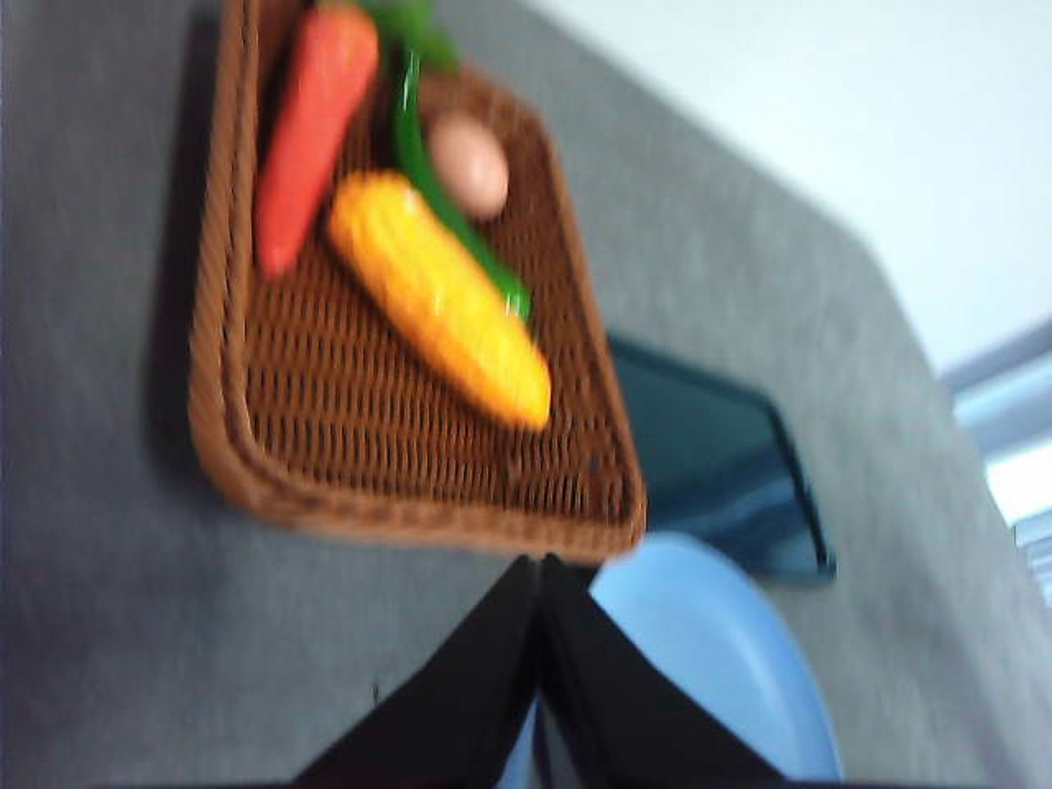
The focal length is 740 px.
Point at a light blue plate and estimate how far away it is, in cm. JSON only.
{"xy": [715, 659], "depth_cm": 42.0}
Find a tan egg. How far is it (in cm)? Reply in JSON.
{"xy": [469, 165], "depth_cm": 41.1}
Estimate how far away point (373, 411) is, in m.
0.323
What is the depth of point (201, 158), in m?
0.341
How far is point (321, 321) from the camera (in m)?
0.328
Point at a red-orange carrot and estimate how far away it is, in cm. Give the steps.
Location: (309, 130)
Opposite edges: (272, 134), (340, 151)
Size in the image = √((340 - 272)² + (151 - 134)²) = 70 px
Physical size ≈ 2.9 cm
Distance from the camera = focal length · physical size / size in the image = 740 · 2.9 / 70 = 30.7 cm
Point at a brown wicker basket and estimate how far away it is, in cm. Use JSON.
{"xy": [380, 477], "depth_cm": 31.0}
